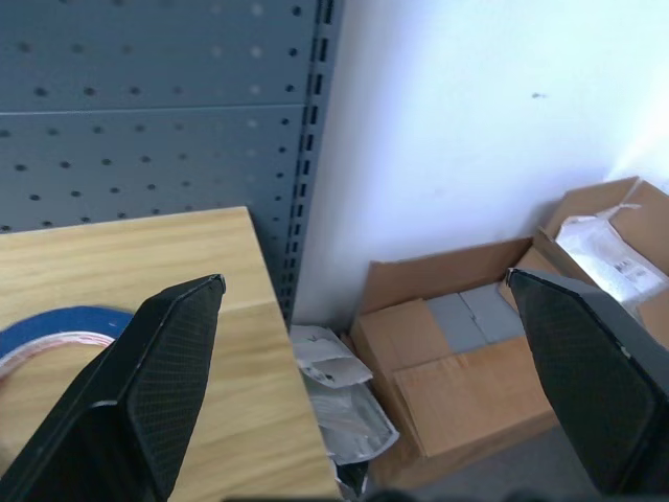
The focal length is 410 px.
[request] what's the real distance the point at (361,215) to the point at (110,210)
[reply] 38.5 cm
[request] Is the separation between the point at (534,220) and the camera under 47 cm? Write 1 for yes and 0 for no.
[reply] 0
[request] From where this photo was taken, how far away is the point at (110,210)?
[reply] 31.8 cm
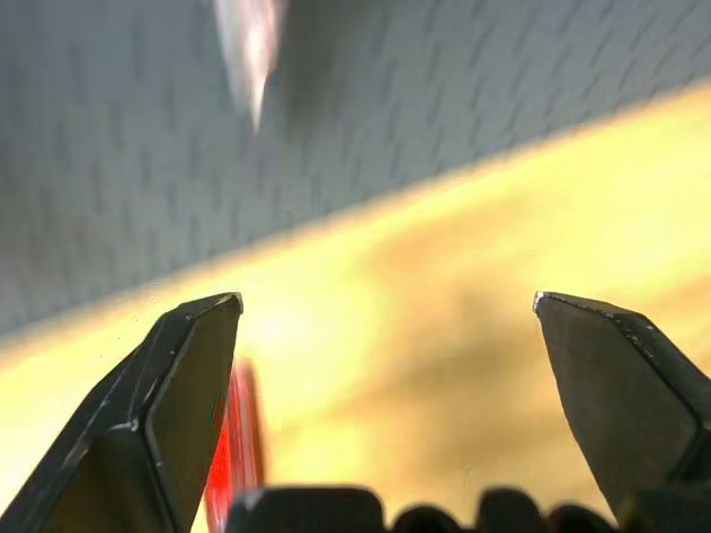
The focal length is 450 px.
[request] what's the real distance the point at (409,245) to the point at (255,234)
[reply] 9.0 cm
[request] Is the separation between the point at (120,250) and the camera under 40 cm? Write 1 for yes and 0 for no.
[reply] 1
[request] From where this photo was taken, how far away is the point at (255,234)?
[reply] 26.1 cm
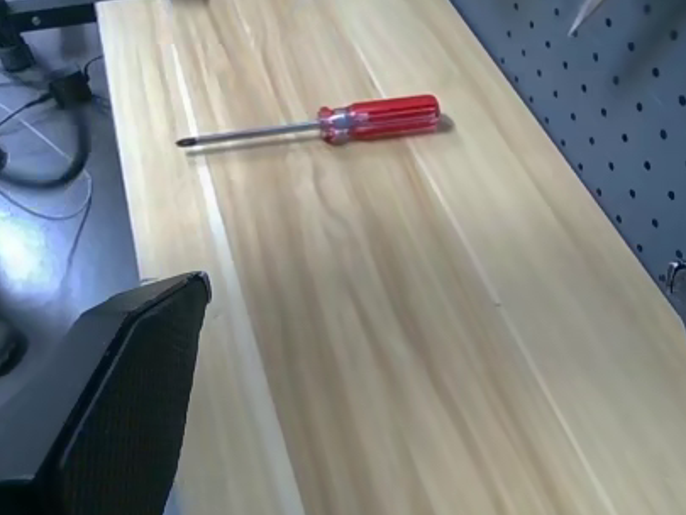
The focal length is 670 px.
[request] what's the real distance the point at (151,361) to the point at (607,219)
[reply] 37.7 cm
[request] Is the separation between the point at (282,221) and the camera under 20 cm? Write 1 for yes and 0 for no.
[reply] 0
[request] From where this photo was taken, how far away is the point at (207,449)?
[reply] 32.3 cm
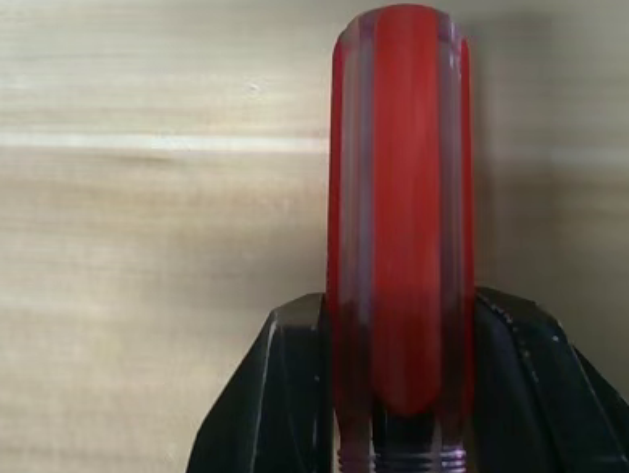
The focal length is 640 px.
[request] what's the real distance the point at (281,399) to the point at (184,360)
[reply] 4.9 cm
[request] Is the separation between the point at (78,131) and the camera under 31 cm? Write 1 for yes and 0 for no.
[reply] 1
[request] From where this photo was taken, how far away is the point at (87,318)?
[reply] 11.9 cm
